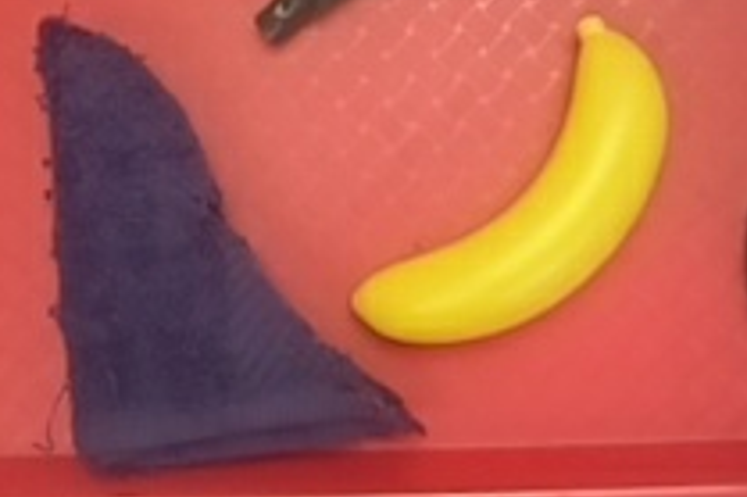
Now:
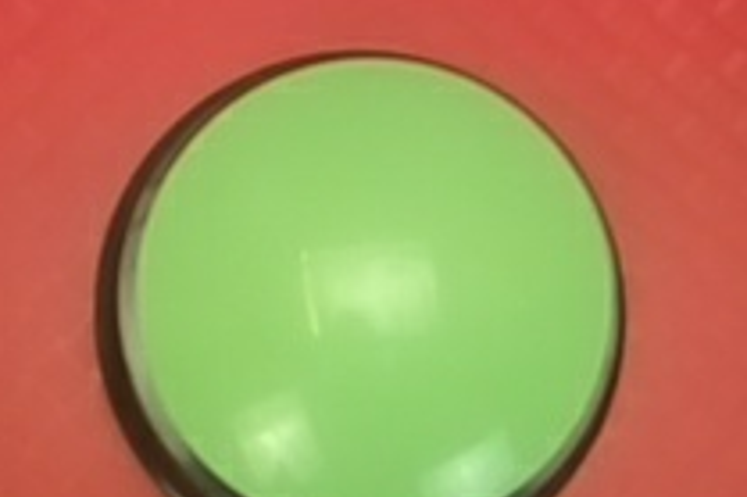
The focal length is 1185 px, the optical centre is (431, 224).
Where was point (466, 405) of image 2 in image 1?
out of view
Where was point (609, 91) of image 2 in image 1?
out of view
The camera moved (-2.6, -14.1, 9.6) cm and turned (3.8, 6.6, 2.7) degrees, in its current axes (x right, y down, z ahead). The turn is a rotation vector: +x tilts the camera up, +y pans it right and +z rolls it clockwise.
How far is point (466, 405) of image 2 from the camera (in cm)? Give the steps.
Same point in image 1: out of view, so can't triangulate
Estimated depth ≈ 17.0 cm
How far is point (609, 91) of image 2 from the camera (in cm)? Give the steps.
Same point in image 1: out of view, so can't triangulate
Estimated depth ≈ 21.6 cm
